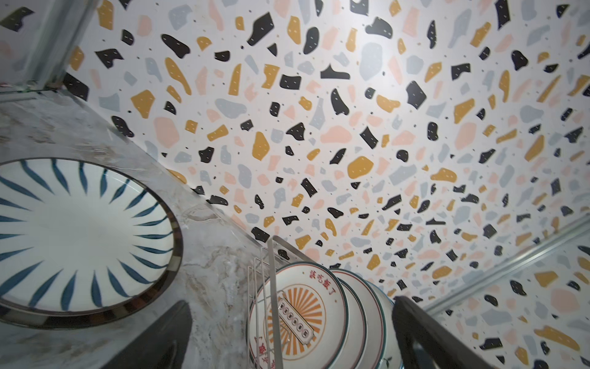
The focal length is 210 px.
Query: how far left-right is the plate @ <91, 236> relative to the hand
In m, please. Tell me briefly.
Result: Looks like 0.247 m left.
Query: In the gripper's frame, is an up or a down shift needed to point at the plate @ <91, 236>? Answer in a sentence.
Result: Go down.
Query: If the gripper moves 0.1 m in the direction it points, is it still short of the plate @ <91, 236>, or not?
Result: Yes
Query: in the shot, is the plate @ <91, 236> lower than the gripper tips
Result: No.
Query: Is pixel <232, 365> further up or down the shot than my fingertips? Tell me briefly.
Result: Pixel <232, 365> is further down in the shot.
